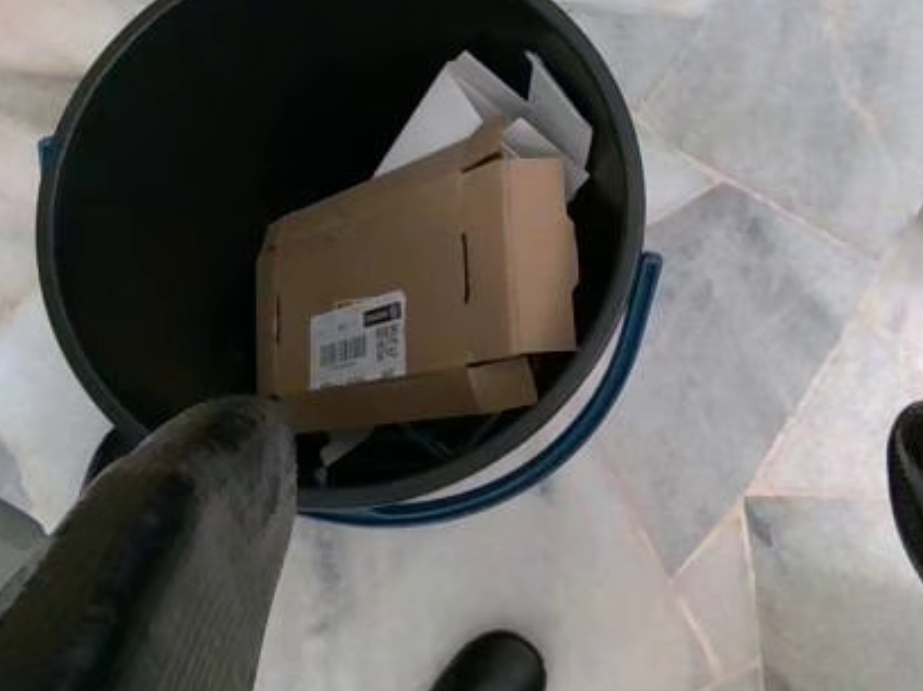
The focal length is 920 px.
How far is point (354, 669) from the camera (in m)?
0.657
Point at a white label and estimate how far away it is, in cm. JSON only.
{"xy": [357, 340], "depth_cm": 56.2}
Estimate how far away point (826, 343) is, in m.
0.682
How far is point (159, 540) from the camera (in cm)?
6.6
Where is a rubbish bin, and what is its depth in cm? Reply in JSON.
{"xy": [255, 96], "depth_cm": 52.3}
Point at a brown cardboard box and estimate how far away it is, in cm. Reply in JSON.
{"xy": [411, 288], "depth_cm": 52.4}
